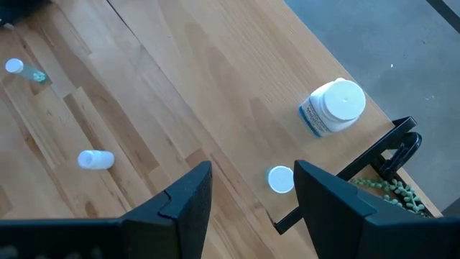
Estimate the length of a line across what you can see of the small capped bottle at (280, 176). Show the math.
Actual span ≈ 2.7 cm
Endpoints: (280, 165), (280, 193)
Span in the image = 193 − 165 = 28 px
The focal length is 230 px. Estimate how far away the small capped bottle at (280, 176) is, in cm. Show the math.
Distance = focal length × actual span ÷ span in the image = 230 × 2.7 ÷ 28 = 22.2 cm
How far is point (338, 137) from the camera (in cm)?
29.6
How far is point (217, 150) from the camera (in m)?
0.45
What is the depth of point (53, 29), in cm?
49.1
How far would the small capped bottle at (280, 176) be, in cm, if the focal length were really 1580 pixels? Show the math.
Distance = focal length × actual span ÷ span in the image = 1580 × 2.7 ÷ 28 = 152.4 cm
